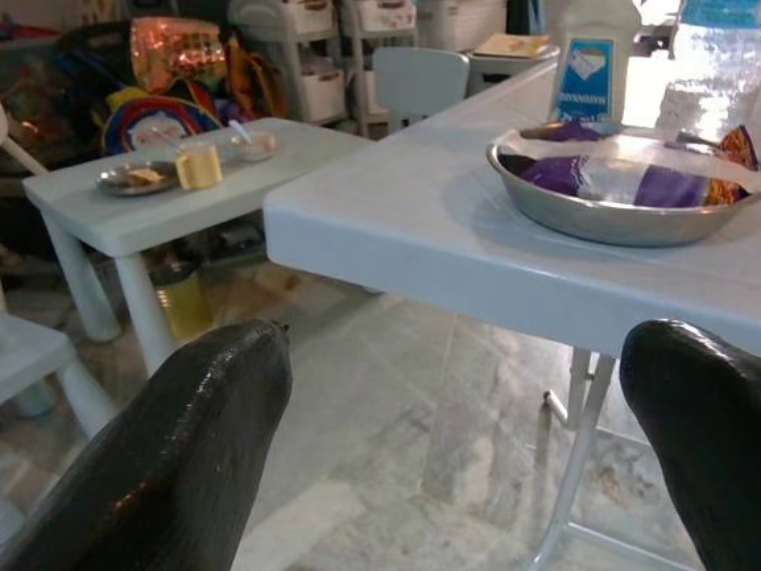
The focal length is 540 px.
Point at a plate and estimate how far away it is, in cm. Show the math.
Location: (112, 181)
Opposite edges: (96, 185), (176, 173)
Span in the image = √((176 − 96)² + (185 − 173)²) = 81 px
Real span ≈ 16.6 cm
Distance from the camera = focal length × real span ÷ span in the image = 540 × 16.6 ÷ 81 = 110.7 cm
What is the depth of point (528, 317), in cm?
29.1
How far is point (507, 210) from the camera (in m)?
0.347
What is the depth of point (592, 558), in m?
0.939
